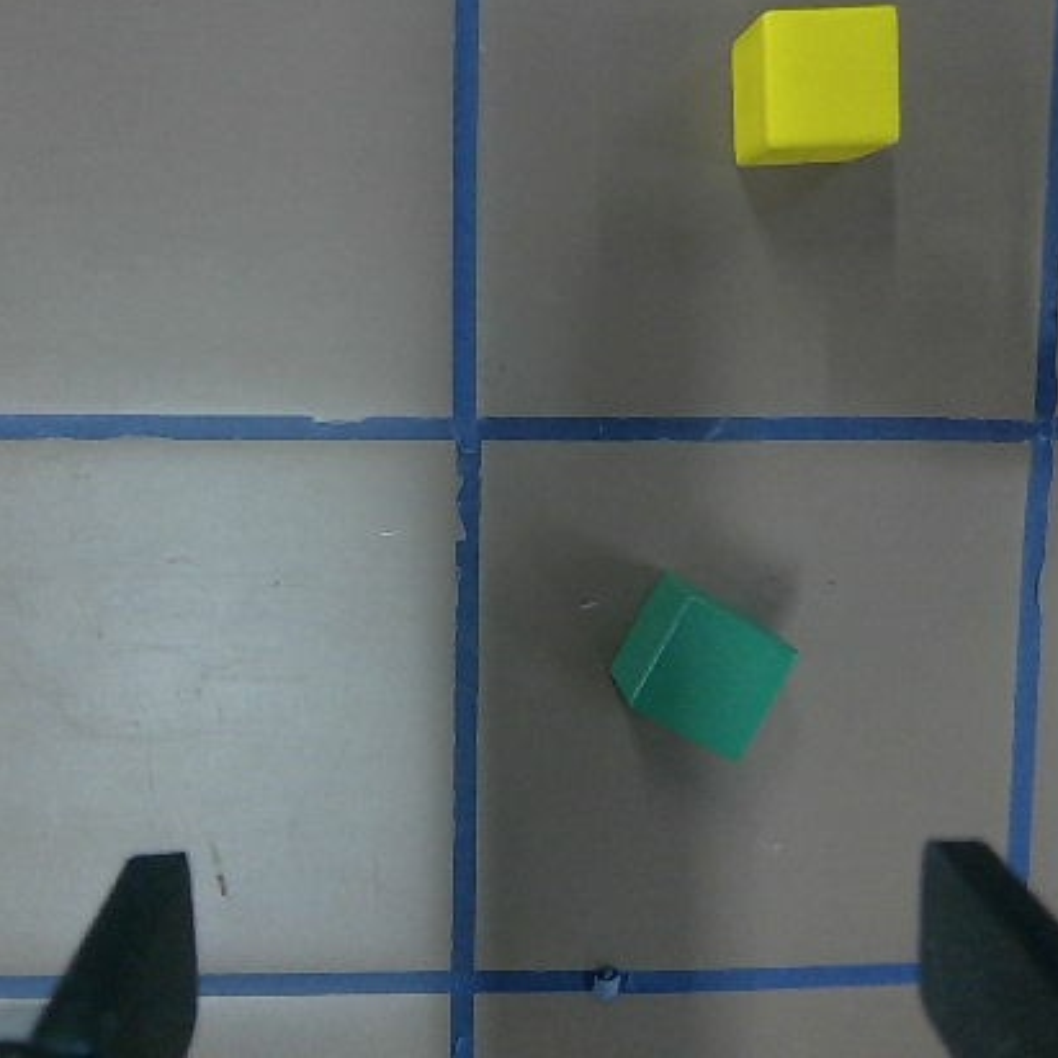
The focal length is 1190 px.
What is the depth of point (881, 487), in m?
0.500
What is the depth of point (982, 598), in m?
0.506
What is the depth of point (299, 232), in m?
0.482
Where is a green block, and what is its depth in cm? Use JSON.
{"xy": [696, 670], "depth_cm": 45.2}
